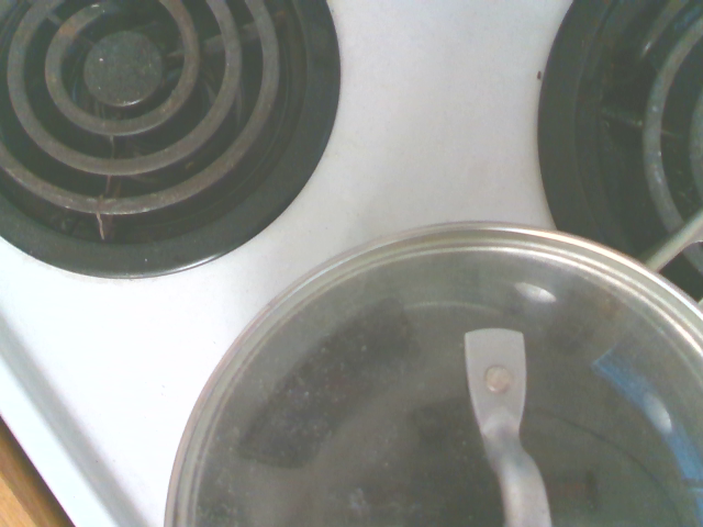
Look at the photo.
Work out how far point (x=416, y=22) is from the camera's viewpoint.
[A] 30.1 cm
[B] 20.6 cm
[A]
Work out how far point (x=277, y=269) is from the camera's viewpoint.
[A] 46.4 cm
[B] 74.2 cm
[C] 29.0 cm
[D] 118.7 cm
[C]
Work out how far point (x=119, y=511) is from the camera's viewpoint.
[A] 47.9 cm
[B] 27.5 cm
[B]
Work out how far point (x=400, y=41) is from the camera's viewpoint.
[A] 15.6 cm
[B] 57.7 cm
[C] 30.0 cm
[C]
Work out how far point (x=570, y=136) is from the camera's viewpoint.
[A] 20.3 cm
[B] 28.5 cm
[B]
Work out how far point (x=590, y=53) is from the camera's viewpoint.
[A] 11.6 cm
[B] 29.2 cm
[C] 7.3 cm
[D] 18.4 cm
[B]
